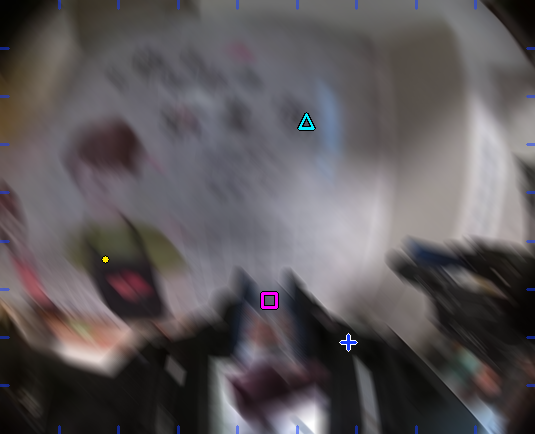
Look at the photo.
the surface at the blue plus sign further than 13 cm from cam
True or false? false
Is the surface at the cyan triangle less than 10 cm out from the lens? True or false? false
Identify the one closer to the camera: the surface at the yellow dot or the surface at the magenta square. the surface at the magenta square
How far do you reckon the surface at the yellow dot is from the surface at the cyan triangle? approx. 43.3 cm
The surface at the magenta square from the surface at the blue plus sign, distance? approx. 5.5 cm
